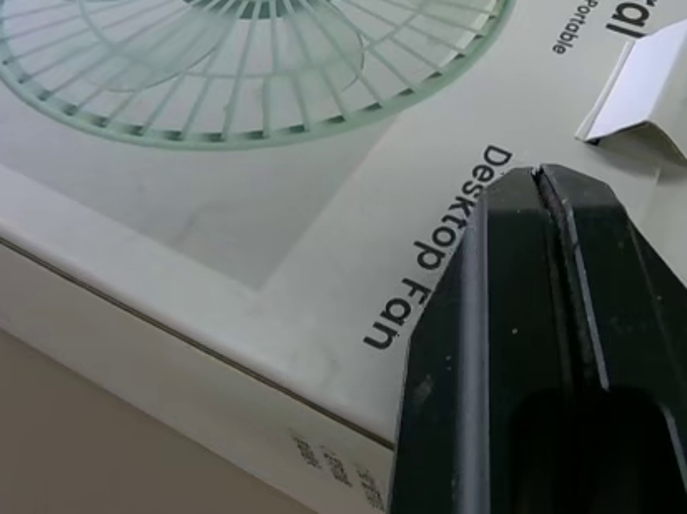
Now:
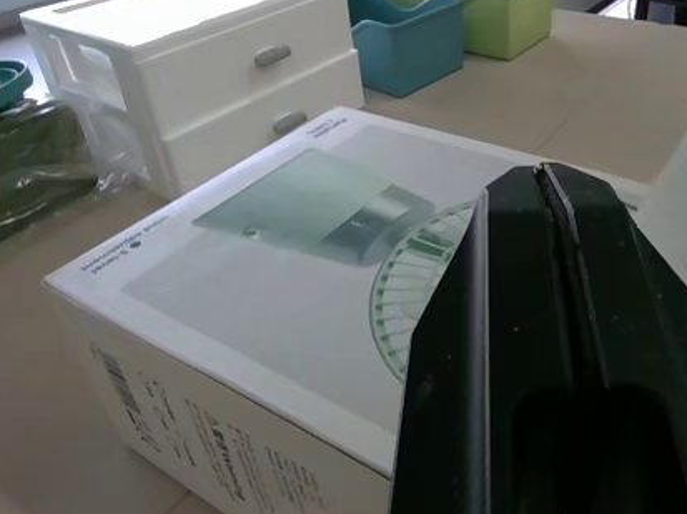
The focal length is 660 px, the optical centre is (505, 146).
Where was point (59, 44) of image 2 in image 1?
out of view
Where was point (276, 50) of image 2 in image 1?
out of view
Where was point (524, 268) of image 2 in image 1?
on the gripper
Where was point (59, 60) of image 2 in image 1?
out of view
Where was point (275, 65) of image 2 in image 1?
out of view
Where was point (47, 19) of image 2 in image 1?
out of view
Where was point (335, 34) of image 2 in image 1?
out of view
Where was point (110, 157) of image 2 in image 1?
out of view
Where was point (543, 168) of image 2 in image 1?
on the gripper
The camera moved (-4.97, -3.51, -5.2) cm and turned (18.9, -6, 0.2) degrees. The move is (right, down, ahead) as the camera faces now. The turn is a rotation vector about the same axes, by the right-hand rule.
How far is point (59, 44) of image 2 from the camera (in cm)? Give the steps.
In image 1: out of view, so can't triangulate
Estimated depth ≈ 39.3 cm
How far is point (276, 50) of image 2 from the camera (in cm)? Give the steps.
In image 1: out of view, so can't triangulate
Estimated depth ≈ 43.0 cm
